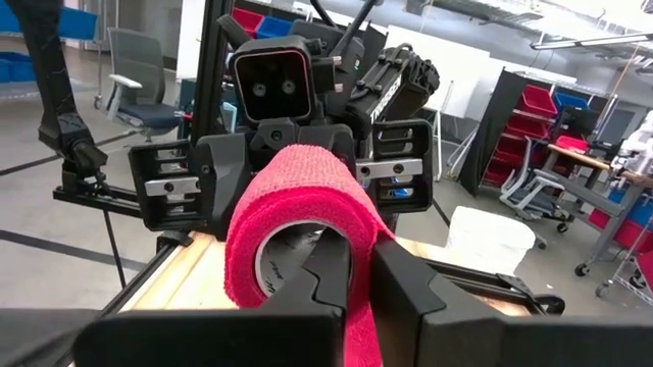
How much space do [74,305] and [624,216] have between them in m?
3.781

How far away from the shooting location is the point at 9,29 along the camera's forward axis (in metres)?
2.733

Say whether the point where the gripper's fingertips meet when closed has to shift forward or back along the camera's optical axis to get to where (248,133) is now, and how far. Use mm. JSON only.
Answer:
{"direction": "forward", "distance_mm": 88}

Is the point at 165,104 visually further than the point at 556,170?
No

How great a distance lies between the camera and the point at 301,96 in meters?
0.205

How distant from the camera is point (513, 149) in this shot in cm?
411.4

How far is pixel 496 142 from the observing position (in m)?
4.069

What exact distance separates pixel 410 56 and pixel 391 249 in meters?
0.404

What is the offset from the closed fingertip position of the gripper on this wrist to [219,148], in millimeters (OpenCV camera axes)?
(-68, -38, 65)

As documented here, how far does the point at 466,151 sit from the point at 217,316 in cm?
508.4

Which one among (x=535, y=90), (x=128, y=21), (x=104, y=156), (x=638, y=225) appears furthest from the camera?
(x=128, y=21)

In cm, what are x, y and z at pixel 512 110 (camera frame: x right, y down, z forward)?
(221.8, -90.3, 393.8)

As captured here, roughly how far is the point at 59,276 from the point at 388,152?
1.927 m

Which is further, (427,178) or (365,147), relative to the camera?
(365,147)

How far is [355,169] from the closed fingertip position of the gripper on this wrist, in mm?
80

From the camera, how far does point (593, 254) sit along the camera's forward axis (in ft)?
9.482

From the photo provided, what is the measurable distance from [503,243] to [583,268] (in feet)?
5.927

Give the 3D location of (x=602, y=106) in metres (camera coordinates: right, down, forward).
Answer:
(3.427, -0.989, 4.074)

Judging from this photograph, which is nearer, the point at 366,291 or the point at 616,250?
the point at 366,291

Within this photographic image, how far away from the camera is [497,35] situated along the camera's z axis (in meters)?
4.572

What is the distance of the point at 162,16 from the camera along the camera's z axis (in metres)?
4.593

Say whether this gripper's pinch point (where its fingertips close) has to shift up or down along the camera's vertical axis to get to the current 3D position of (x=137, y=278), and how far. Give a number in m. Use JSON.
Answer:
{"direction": "down", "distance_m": 0.127}

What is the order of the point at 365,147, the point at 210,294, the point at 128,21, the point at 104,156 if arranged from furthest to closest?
the point at 128,21 > the point at 104,156 > the point at 210,294 > the point at 365,147

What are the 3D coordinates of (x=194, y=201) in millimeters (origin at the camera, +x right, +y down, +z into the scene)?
(-86, 10, 210)

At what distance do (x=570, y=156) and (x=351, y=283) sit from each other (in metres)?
4.086

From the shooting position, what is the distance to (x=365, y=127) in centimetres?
31.1

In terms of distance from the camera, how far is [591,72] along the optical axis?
4.489 meters
